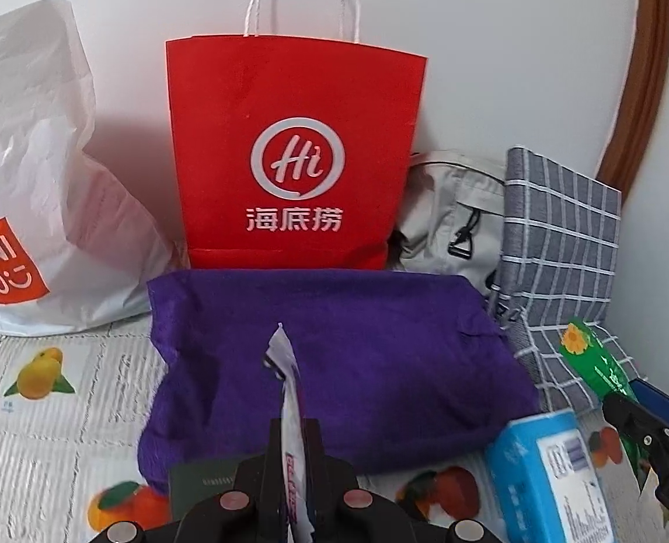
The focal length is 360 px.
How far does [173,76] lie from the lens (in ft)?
0.821

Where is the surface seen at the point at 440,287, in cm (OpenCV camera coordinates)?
(12.8, 1.6, 42.0)

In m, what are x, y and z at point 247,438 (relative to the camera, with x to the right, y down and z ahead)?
(-0.069, 0.133, 0.260)

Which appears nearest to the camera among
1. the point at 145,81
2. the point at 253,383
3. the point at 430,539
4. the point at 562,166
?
the point at 430,539

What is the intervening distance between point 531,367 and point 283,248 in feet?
0.977

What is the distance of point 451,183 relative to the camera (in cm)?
39.8

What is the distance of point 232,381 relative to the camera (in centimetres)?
30.0

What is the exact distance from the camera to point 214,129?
0.948 ft

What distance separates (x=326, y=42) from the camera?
264 mm

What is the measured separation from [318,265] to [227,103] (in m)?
0.203

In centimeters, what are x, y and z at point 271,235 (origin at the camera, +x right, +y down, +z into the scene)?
(-6.4, -3.9, 37.1)

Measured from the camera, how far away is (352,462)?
236mm

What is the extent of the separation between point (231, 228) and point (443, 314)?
25.6 centimetres

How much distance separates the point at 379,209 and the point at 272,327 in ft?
0.548

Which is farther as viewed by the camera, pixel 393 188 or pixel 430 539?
pixel 393 188

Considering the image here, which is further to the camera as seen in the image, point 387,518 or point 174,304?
point 174,304

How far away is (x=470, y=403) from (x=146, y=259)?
358 mm

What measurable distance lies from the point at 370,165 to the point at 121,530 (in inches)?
13.50

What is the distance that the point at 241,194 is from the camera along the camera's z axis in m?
0.335

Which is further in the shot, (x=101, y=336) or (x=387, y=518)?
(x=101, y=336)

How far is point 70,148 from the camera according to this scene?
202 millimetres

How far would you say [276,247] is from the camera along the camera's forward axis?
1.253 feet

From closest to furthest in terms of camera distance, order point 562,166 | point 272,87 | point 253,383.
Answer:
point 272,87
point 253,383
point 562,166
